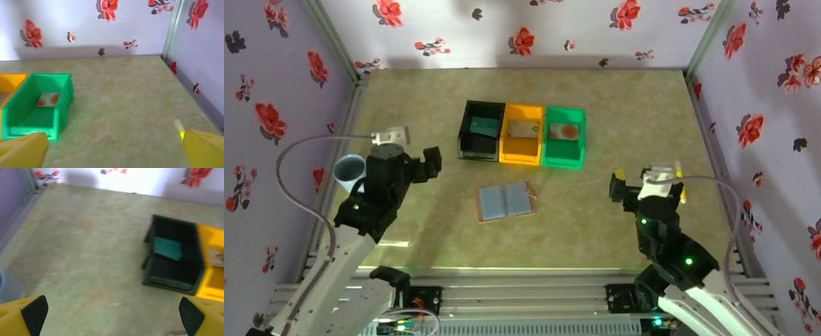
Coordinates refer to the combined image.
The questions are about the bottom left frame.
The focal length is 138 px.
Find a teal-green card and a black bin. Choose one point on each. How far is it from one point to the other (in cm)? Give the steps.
Teal-green card: pixel (168, 247), depth ≈ 38.6 cm
Black bin: pixel (194, 255), depth ≈ 32.3 cm
Difference in the image plane ≈ 4.2 cm
Depth difference = 38.6 - 32.3 = 6.3 cm
Distance = √(difference in the image plane² + depth difference²) = √(4.2² + 6.3²) = 7.6 cm
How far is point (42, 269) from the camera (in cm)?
33.0
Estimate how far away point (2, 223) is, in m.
0.433
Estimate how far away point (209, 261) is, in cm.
29.1
